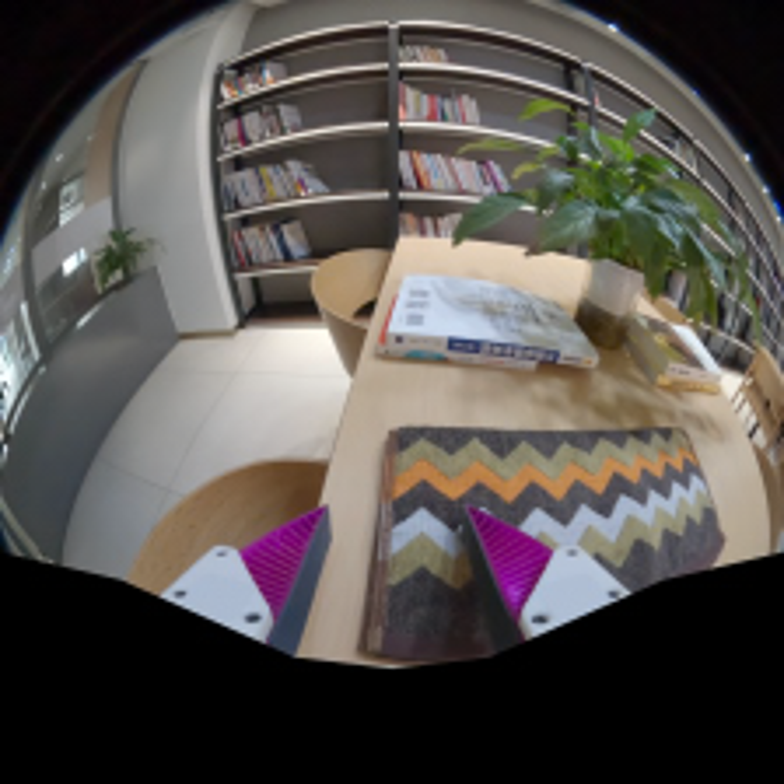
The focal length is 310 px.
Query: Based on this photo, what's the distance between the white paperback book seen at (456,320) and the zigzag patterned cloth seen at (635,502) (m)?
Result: Approx. 0.278 meters
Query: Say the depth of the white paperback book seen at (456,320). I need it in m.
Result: Approx. 0.352 meters
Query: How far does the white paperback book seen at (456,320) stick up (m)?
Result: Approx. 0.038 meters
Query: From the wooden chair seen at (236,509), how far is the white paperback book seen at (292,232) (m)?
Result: Approx. 1.758 meters
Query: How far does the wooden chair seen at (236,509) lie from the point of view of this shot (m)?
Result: Approx. 0.277 meters
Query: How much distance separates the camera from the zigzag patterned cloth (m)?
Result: Approx. 0.181 meters
